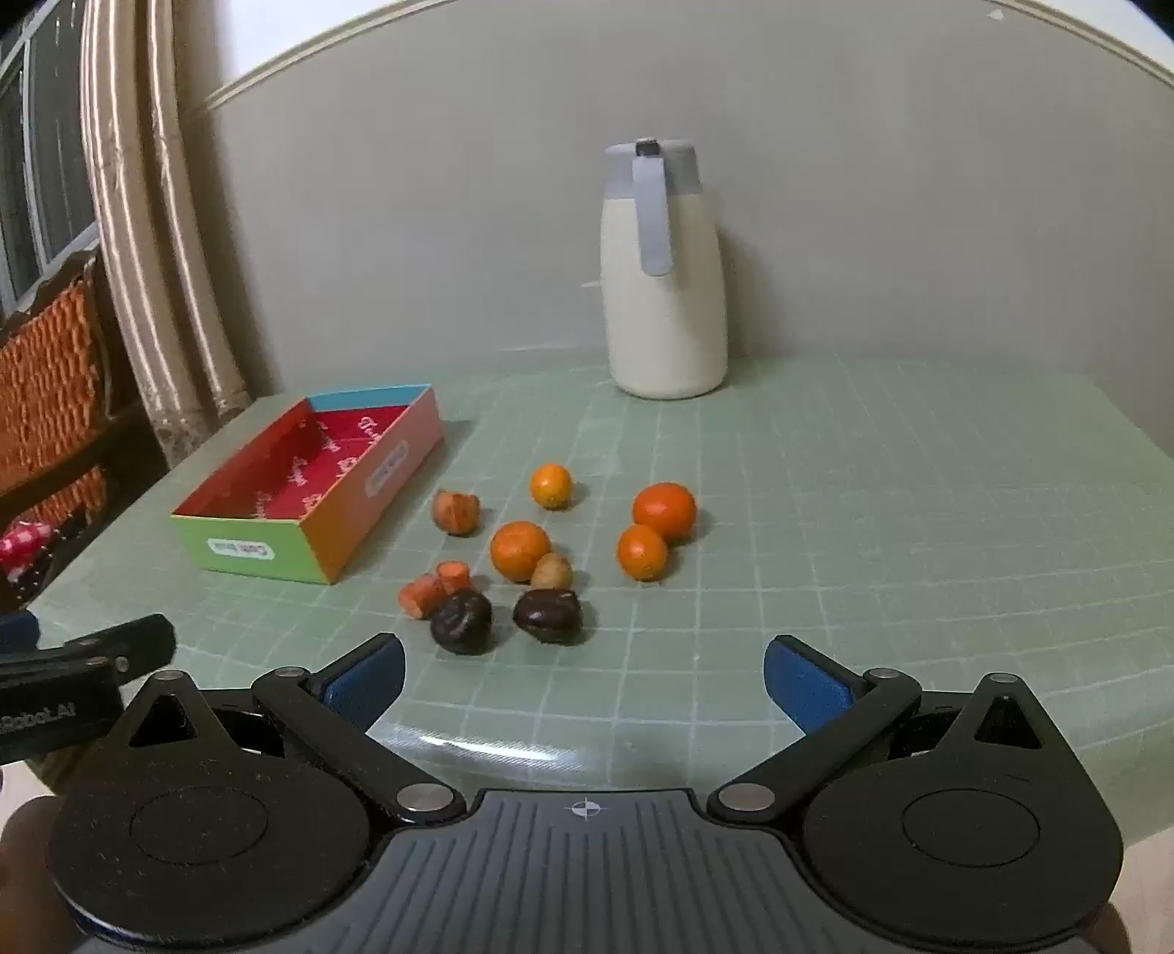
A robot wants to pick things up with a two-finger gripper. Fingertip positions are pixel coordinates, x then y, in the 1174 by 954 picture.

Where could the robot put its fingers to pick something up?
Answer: [[420, 532], [499, 508]]

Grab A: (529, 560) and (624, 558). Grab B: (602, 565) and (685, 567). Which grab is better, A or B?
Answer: B

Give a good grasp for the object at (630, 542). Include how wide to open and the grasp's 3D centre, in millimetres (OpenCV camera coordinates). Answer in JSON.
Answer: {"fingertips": [[595, 561], [694, 563]], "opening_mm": 62, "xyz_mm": [37, 35, 338]}

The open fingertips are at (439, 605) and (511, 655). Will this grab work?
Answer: Yes

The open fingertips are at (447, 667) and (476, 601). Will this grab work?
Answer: Yes

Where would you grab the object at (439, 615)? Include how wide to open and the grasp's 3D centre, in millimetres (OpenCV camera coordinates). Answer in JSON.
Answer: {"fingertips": [[431, 670], [507, 603]], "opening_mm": 63, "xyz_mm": [-65, 74, 303]}

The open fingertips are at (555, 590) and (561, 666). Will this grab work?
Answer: No

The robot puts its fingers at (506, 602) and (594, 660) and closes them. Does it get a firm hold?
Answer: Yes

